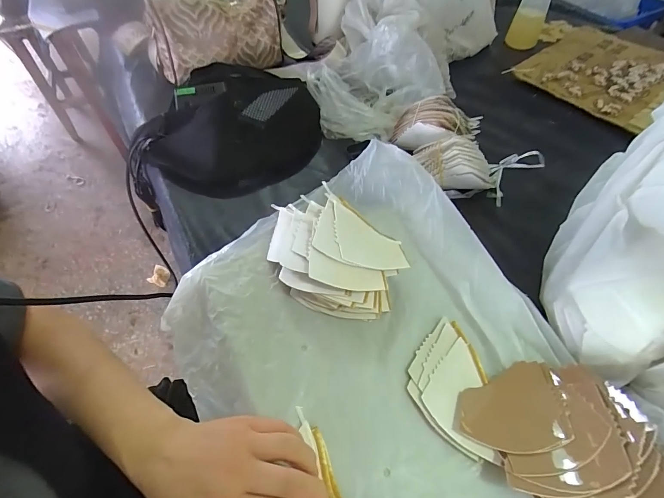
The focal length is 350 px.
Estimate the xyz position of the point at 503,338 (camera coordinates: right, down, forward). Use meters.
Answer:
(0.174, 0.091, 0.353)

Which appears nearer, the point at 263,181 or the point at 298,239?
the point at 298,239

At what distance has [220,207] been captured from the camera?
18.82 inches

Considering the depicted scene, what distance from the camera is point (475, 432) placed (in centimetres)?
29.0

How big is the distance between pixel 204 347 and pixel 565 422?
330 millimetres

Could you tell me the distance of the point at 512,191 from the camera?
20.64 inches

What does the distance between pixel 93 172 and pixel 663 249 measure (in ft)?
6.146

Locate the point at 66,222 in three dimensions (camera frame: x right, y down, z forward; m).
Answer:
(-1.080, -0.109, 1.405)

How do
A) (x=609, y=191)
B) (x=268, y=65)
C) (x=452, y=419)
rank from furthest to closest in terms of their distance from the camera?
(x=268, y=65)
(x=609, y=191)
(x=452, y=419)

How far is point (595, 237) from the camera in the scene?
333 millimetres

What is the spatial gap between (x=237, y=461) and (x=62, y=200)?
1665 mm

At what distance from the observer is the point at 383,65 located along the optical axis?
0.574 meters

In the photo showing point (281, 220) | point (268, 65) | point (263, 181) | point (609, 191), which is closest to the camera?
point (609, 191)

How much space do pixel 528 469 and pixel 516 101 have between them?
0.634 metres

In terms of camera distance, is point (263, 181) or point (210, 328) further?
point (263, 181)

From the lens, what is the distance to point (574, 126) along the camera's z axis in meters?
0.616

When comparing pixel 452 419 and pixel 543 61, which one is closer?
pixel 452 419

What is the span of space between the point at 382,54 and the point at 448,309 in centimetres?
43.2

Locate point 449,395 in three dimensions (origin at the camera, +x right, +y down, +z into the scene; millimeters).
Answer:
(106, 132, 313)

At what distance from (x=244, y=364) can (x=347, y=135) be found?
39.5 cm

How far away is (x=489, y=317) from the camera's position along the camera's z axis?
364 millimetres

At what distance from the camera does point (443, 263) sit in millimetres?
390

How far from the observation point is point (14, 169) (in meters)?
1.574
